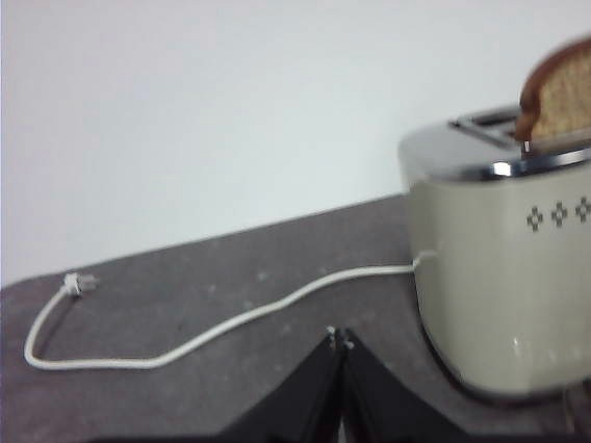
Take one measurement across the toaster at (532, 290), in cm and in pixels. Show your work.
Real size ≈ 16.0 cm
Edges: (532, 141), (532, 394)
Apparent size = 394 - 141 = 253 px
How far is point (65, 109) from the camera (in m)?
0.676
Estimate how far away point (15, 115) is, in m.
0.668
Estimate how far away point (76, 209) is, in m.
0.733
